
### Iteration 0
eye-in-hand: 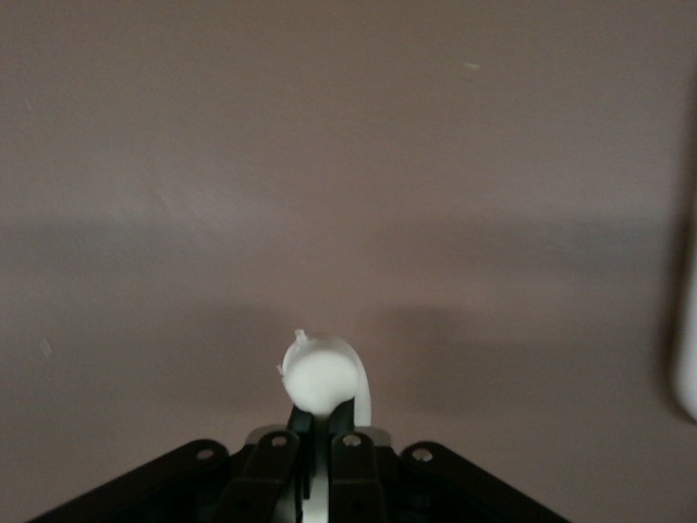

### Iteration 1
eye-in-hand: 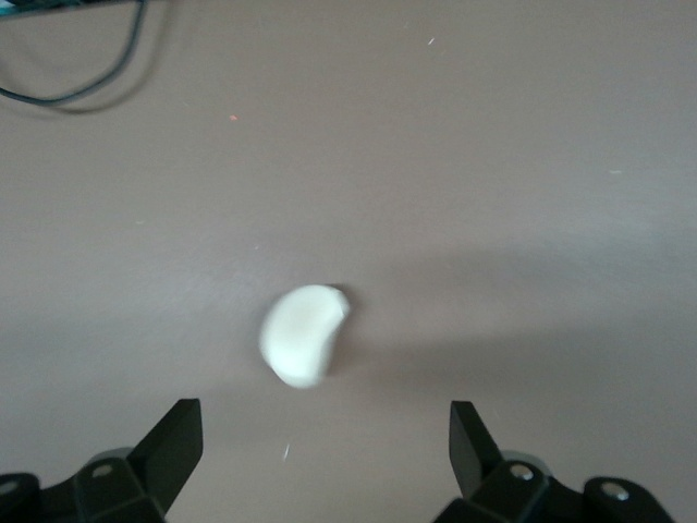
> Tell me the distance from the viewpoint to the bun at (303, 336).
29.4 centimetres
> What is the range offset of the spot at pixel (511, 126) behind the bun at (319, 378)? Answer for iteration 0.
7.7 centimetres
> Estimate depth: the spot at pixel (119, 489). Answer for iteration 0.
9.7 centimetres
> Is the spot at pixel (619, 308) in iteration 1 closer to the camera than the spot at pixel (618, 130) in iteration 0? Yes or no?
no
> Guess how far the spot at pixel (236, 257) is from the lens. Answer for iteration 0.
24.2 centimetres
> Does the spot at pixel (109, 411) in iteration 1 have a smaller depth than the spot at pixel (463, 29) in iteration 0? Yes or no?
no
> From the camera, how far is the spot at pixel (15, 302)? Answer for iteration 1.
31.0 centimetres
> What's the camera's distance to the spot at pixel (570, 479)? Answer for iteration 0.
24.3 centimetres
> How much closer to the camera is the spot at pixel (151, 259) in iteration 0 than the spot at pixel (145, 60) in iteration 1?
6.6 centimetres
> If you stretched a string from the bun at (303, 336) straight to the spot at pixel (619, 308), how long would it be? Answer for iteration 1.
22.0 centimetres
